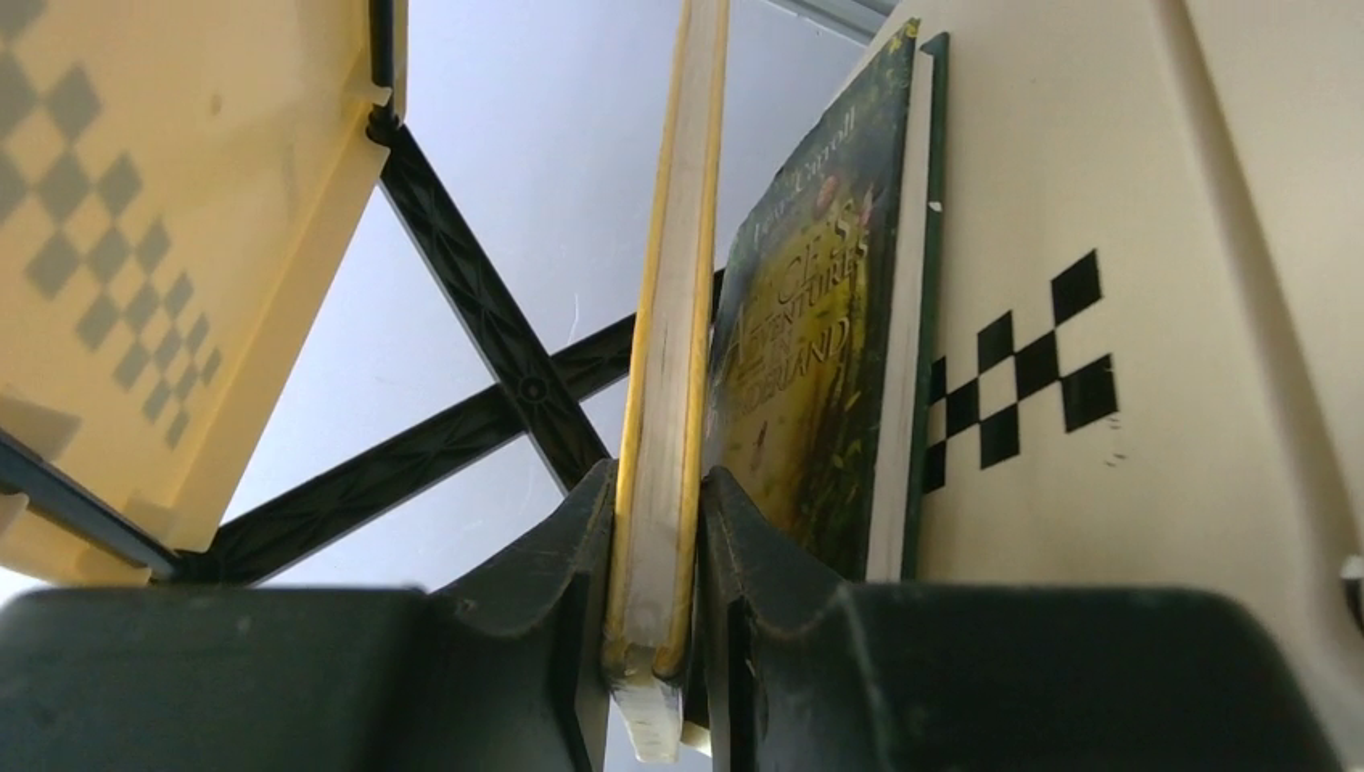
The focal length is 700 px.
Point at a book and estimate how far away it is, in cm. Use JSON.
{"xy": [645, 634], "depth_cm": 11.0}
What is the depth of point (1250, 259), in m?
0.107
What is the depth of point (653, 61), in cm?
52.5
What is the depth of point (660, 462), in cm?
12.3
